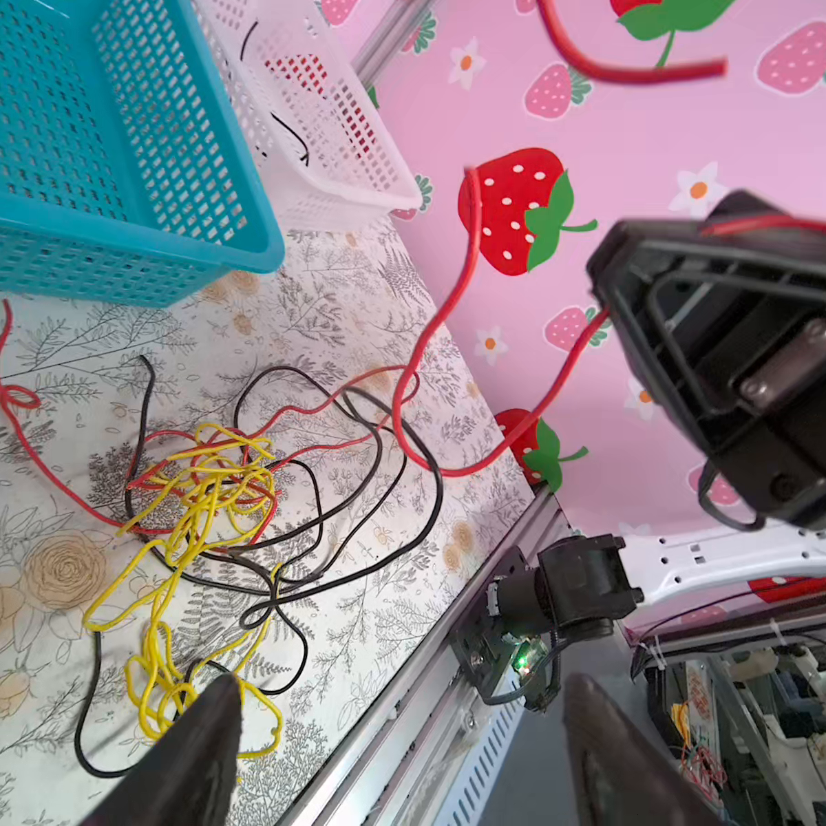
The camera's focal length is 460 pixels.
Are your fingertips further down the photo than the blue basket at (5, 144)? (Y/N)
Y.
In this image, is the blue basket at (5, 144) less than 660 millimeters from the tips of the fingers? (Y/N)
Y.
